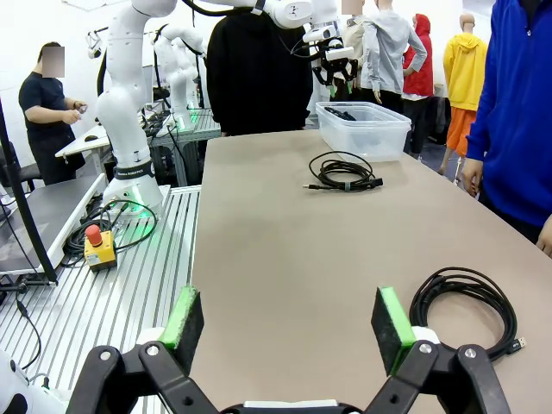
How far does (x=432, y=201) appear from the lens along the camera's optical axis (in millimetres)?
603

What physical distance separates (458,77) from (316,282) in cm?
289.9

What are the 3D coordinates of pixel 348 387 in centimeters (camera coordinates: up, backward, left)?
(-17.0, -27.0, -6.9)

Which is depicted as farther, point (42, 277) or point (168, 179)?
point (168, 179)

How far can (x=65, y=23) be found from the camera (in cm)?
233.8

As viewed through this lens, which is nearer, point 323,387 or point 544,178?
point 323,387

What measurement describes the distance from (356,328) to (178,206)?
30.28 inches

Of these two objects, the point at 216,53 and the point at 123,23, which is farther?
the point at 216,53

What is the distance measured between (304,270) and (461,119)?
294.6 cm

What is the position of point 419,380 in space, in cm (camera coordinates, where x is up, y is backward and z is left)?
(-5.1, -8.0, -4.4)

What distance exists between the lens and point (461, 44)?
216.2 cm

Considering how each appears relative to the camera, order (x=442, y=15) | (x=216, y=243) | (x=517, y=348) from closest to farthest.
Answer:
(x=517, y=348)
(x=216, y=243)
(x=442, y=15)

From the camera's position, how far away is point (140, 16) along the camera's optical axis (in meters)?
0.632

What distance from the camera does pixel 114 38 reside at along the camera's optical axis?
0.638 meters

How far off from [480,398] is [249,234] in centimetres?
47.3

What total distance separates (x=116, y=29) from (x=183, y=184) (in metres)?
1.477

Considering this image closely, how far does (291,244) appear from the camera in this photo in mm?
494

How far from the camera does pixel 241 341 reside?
1.083 feet

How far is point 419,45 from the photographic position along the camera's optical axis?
188.0 centimetres

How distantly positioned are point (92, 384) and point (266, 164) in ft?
2.539

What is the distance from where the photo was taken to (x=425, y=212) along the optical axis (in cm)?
56.0

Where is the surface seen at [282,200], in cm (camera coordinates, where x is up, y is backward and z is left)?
(3.1, -63.0, -0.8)

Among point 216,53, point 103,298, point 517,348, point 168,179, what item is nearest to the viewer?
point 517,348
